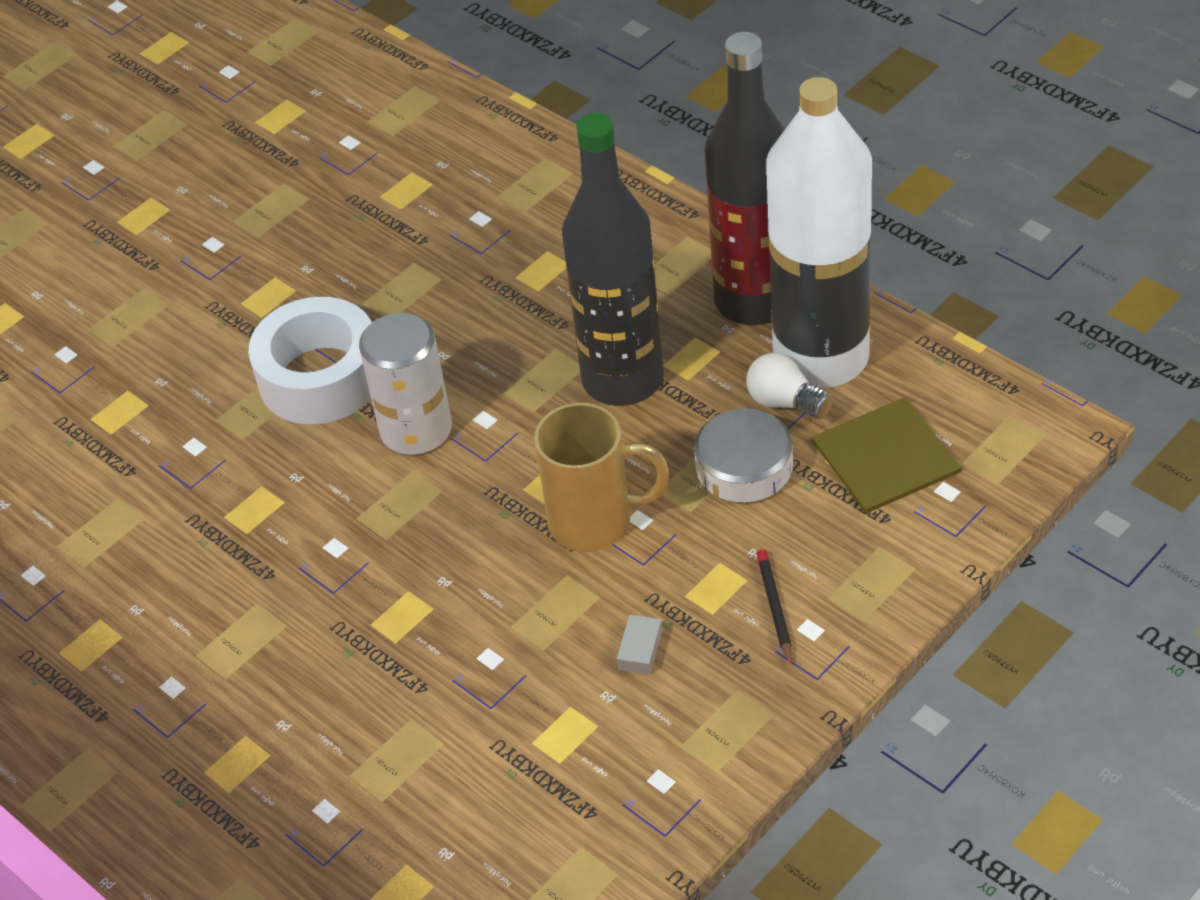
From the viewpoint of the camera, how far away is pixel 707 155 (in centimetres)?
193.8

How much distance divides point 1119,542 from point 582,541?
105.6 cm

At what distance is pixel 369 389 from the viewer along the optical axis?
194.9 centimetres

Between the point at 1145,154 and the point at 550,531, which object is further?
the point at 1145,154

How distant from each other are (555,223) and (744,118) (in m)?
0.328

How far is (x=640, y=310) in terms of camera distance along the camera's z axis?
192.6 centimetres

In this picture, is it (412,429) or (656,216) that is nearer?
(412,429)

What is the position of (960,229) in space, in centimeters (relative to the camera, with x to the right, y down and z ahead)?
(50.3, -30.8, 309.9)

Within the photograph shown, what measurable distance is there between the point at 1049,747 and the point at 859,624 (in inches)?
31.32

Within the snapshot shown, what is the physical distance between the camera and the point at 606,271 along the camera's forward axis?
187.9 centimetres

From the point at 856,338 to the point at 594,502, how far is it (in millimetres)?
296

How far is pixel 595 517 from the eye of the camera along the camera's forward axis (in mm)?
1868

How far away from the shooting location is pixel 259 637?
1870 mm

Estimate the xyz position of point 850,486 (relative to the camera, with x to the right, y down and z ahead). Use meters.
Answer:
(0.216, 0.032, 1.916)

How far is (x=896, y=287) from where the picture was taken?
3.036m

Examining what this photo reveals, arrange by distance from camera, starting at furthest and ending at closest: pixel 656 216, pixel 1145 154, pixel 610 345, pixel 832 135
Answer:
1. pixel 1145 154
2. pixel 656 216
3. pixel 610 345
4. pixel 832 135

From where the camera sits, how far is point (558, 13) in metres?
3.487
